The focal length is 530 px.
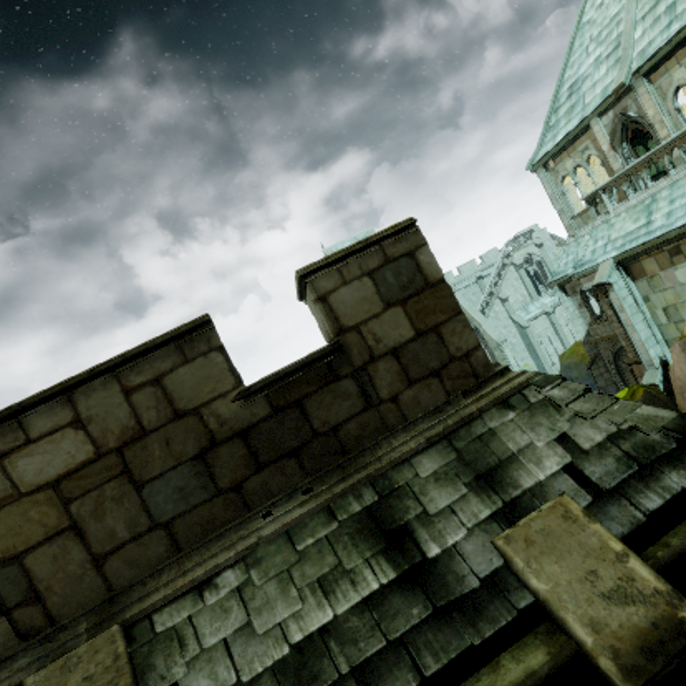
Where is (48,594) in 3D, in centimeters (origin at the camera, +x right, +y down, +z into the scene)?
(-251, 217, 464)

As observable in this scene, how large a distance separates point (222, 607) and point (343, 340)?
263 centimetres

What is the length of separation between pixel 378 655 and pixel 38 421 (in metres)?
3.51

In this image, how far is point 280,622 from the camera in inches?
169

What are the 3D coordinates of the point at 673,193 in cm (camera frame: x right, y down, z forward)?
(1075, -484, 1673)

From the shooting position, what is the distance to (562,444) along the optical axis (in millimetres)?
4893

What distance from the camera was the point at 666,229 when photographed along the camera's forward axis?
1656 centimetres

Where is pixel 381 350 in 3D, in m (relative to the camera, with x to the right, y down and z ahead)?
(0.41, 0.09, 5.39)

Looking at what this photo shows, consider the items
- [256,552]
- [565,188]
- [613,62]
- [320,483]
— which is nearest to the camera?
[256,552]

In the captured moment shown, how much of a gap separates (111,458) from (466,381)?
348 cm

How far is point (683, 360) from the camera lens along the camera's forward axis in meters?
14.5

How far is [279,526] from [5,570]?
7.54 ft

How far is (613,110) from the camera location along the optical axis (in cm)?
2054

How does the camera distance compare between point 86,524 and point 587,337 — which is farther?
point 587,337

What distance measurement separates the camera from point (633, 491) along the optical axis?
4422mm

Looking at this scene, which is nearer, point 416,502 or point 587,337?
point 416,502

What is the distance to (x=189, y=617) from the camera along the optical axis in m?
4.45

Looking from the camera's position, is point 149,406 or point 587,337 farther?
point 587,337

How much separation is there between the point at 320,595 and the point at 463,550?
1260 mm

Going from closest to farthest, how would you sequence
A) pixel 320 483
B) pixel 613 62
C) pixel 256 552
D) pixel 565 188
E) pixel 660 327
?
pixel 256 552 → pixel 320 483 → pixel 660 327 → pixel 613 62 → pixel 565 188

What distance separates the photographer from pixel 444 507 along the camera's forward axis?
185 inches

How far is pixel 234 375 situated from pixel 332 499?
1.51m

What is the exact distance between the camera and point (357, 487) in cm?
494
